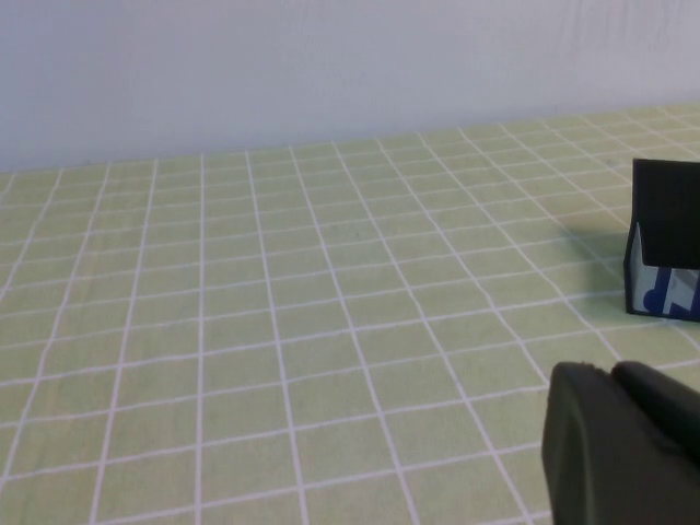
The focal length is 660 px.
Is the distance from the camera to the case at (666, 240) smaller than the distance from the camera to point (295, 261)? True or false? True.
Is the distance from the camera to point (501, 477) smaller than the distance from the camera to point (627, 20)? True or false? True.
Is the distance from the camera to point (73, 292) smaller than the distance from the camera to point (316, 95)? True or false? True.
